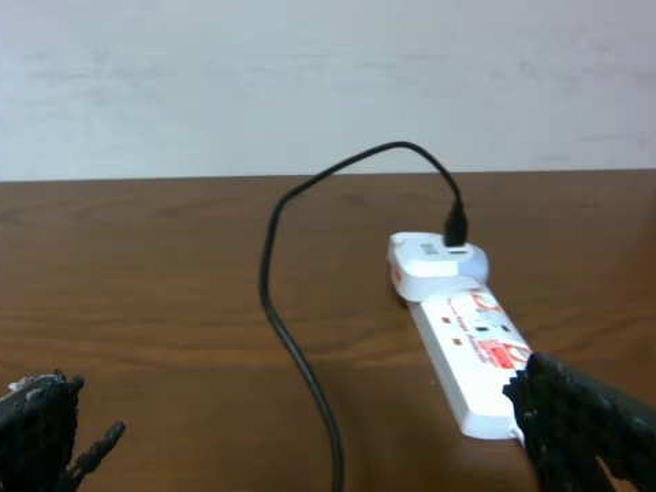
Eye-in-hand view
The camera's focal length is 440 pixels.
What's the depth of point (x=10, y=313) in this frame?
35.3 cm
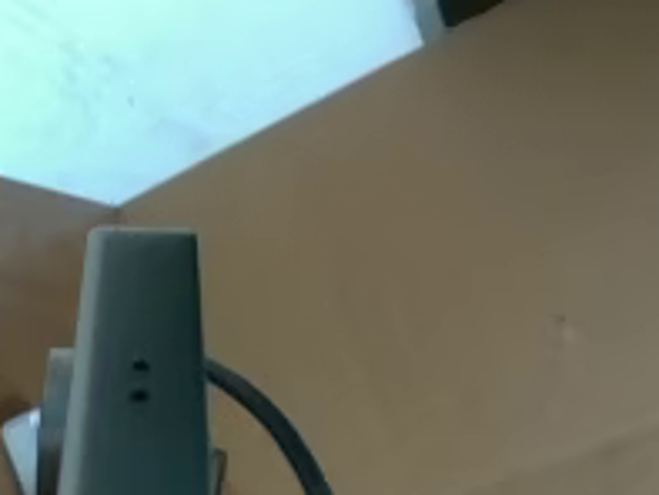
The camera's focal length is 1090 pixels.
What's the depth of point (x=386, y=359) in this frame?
108.6 cm
